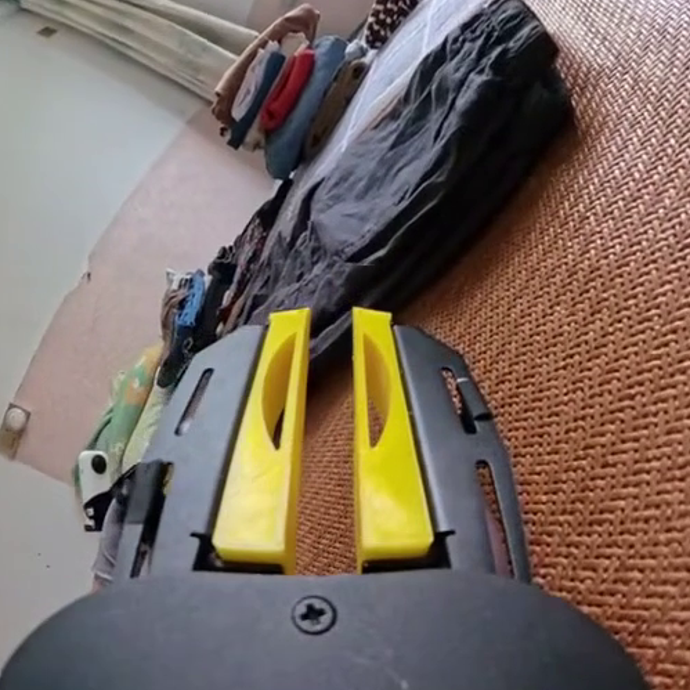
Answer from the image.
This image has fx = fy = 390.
Prompt: Give me the depth of the point at [468, 198]. Use centimetres. Answer in JSON.
Response: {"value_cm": 35.0}

Prompt: Give me the depth of the point at [423, 253]. Use centimetres. Answer in JSON.
Response: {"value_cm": 39.0}

Prompt: Give me the depth of the point at [524, 165]. Use centimetres. Answer in JSON.
Response: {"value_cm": 32.5}

Prompt: Give me the depth of the point at [36, 433]. Use centimetres. Answer in JSON.
Response: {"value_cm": 142.2}

Prompt: Give me the depth of the point at [281, 621]. Use centimetres. Answer in JSON.
Response: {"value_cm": 4.6}

Prompt: Give me the depth of the point at [523, 181]. Use centimetres. Answer in JSON.
Response: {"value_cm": 33.3}

Prompt: Along the viewing direction, how far away is the point at [403, 232]? Use centimetres. Answer in JSON.
Response: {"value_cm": 38.6}

